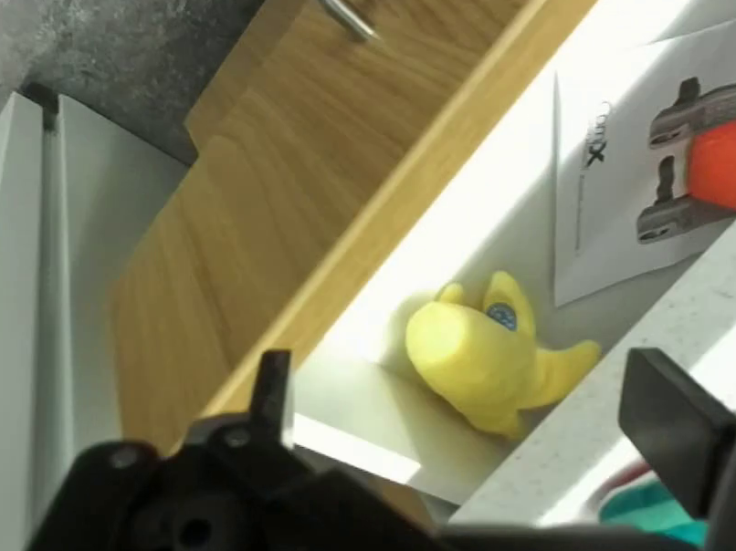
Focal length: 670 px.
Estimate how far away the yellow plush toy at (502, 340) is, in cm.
40.1
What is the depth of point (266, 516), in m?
0.098
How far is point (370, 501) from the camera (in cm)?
9.3
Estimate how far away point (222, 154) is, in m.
0.320
